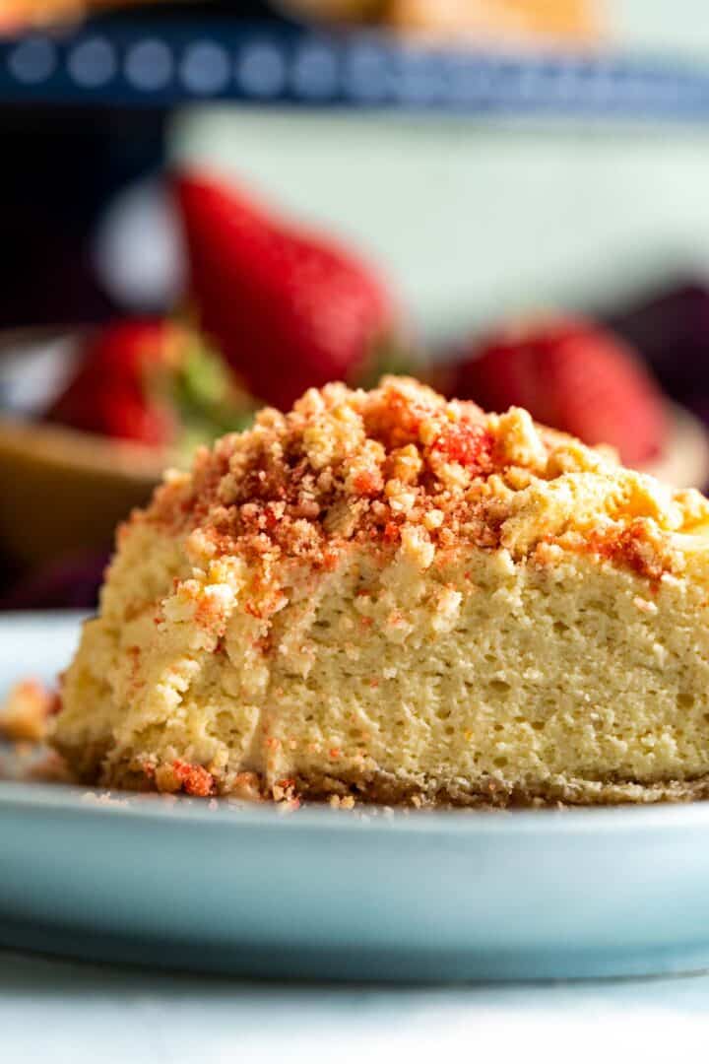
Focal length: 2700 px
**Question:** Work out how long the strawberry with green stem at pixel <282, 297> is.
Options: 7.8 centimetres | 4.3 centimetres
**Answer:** 4.3 centimetres

